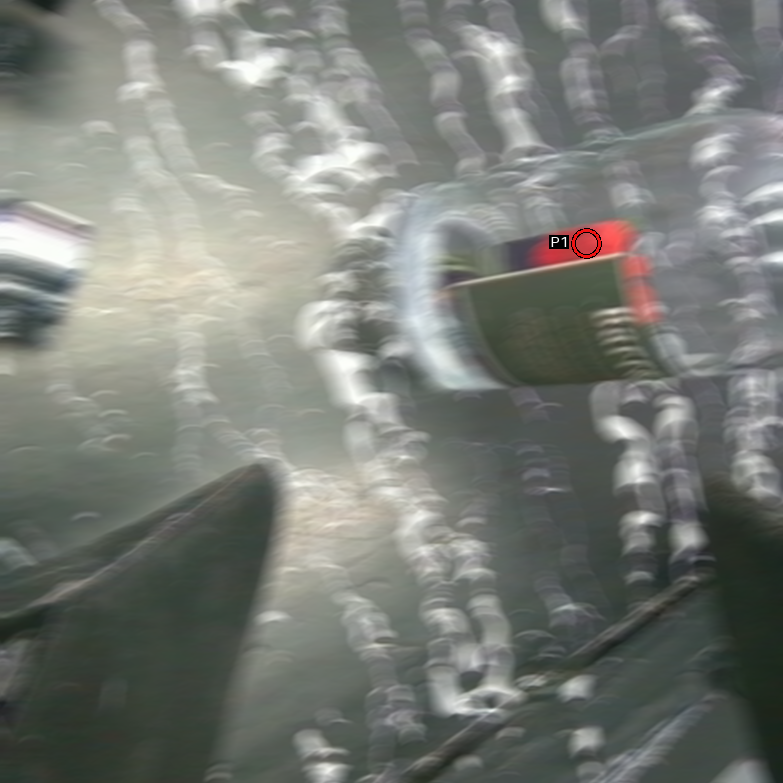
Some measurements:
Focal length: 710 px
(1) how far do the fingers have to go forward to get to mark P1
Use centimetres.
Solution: around 9.6cm
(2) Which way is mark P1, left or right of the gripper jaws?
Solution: right
